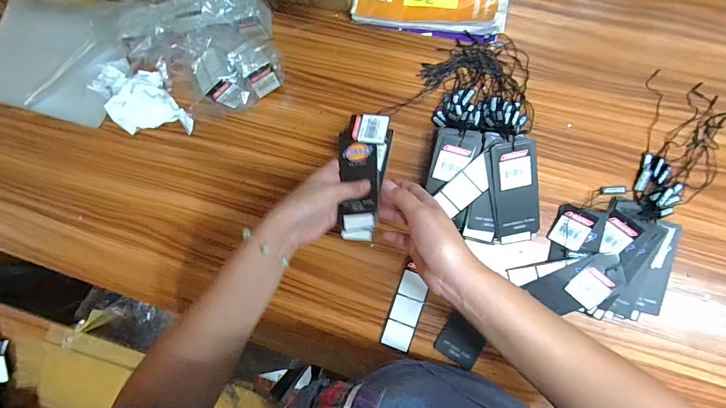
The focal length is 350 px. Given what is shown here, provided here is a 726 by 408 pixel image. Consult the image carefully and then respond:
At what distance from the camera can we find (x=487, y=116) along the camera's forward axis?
0.44m

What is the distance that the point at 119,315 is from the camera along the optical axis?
0.53 m

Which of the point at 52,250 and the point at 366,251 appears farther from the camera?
the point at 52,250

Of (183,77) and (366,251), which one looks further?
(183,77)

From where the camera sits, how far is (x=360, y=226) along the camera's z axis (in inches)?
15.28

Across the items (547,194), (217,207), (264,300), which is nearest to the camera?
(264,300)

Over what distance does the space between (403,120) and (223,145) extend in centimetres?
25.5

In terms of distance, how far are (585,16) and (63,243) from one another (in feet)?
2.67

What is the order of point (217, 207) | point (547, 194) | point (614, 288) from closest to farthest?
1. point (614, 288)
2. point (547, 194)
3. point (217, 207)

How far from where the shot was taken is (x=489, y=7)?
0.45 m

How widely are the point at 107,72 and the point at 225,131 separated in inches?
7.09

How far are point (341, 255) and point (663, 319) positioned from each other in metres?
0.39

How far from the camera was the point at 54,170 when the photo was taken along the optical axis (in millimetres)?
527

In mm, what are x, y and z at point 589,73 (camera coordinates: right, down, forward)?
(293, -169, 448)

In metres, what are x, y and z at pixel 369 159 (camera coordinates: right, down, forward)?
(0.008, -0.052, 0.405)

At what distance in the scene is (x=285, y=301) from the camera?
46.1 centimetres

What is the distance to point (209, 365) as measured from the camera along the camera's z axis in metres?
0.31

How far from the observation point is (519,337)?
0.890 feet

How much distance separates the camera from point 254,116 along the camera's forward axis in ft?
1.61

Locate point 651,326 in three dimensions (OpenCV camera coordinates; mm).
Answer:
(339, 144, 406)

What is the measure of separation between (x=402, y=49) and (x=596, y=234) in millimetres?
342

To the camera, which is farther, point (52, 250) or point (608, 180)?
point (52, 250)

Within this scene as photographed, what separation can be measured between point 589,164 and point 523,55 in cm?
16.6
